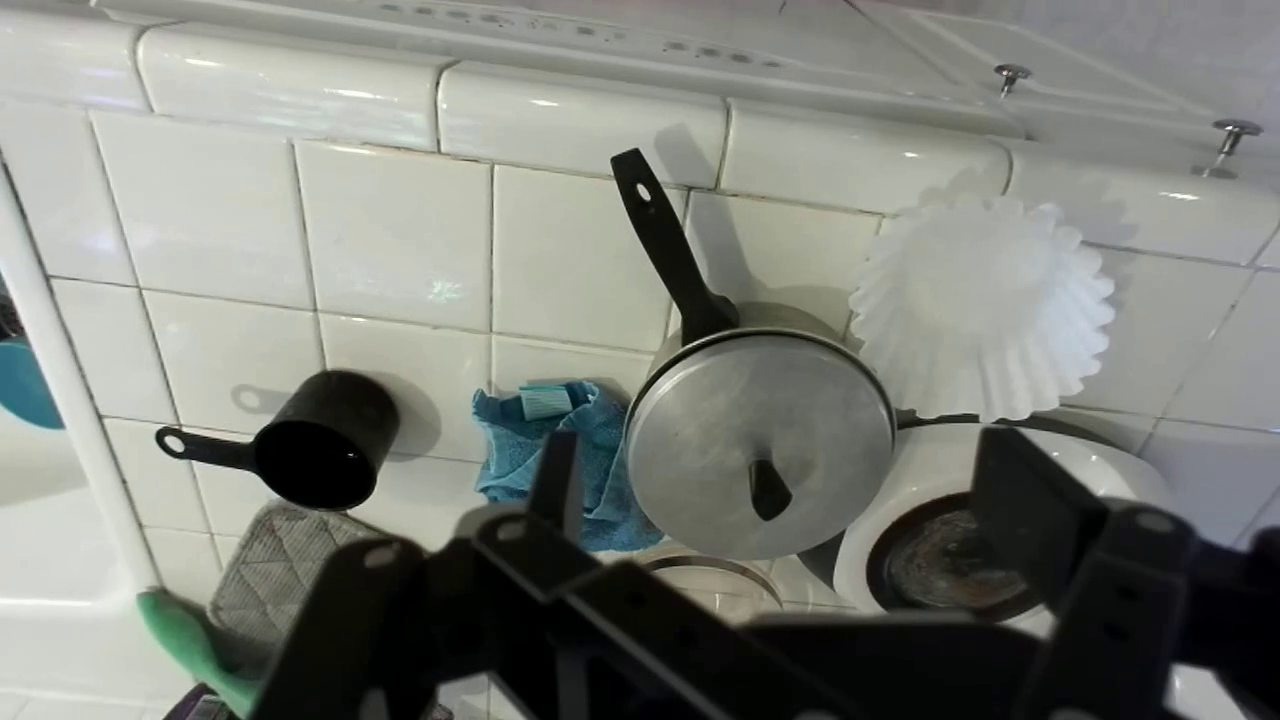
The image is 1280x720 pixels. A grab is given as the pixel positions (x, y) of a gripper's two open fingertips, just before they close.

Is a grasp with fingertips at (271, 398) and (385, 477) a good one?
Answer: Yes

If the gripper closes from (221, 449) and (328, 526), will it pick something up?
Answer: No

